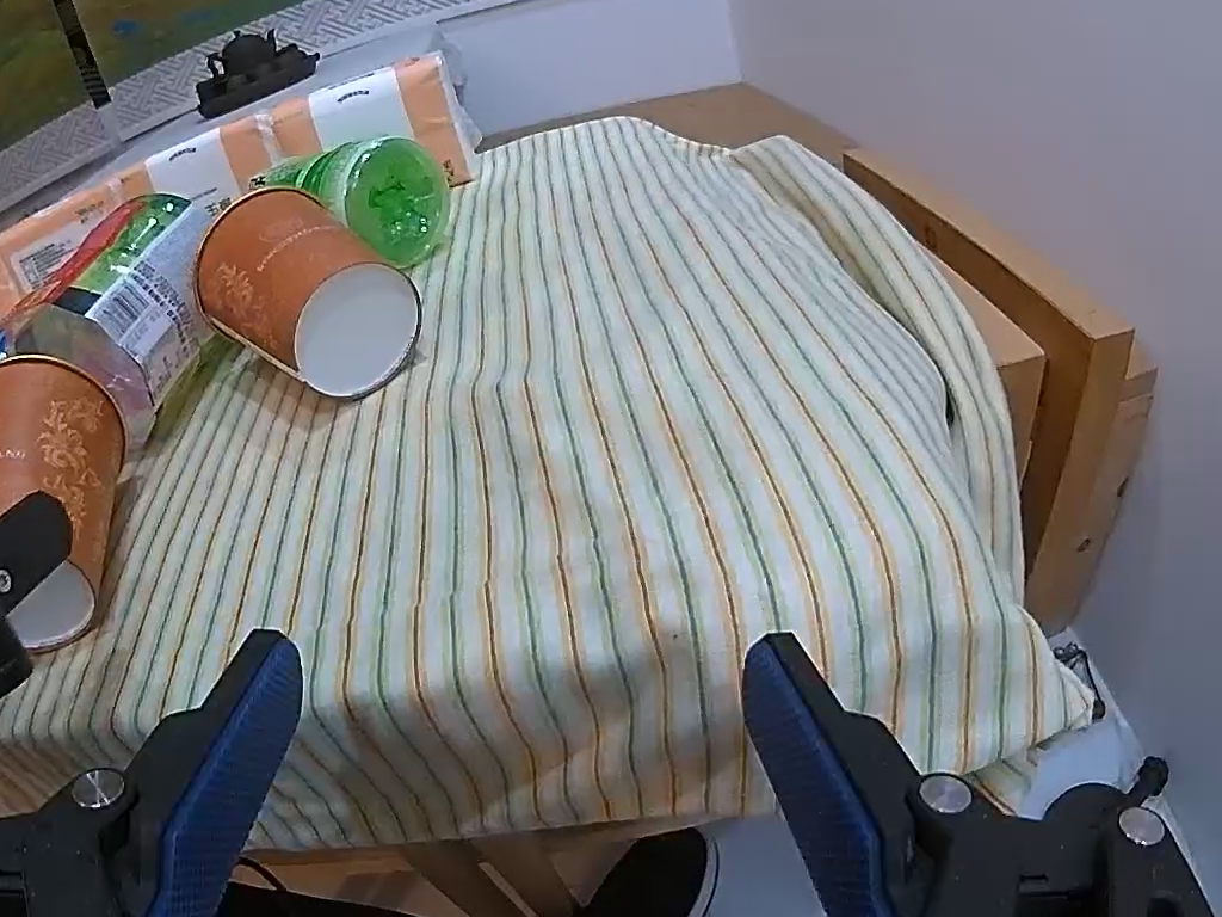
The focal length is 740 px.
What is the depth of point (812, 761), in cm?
8.4
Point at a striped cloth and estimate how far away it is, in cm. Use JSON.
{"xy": [697, 407], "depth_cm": 21.1}
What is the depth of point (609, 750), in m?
0.171
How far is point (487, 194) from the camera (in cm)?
42.4
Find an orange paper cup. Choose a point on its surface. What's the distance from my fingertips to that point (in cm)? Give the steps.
Where the fingertips would meet: pixel (524, 650), depth ≈ 12.9 cm
Orange paper cup: pixel (287, 277), depth ≈ 24.8 cm
Ahead = object depth − fingertip depth = 24.8 − 12.9 = 11.9 cm
Right of the fingertips ≈ -8.3 cm
Down from the fingertips ≈ -9.7 cm
Straight-line distance = √(ahead² + right² + down²) = √(11.9² + (-8.3)² + (-9.7)²) = 17.5 cm
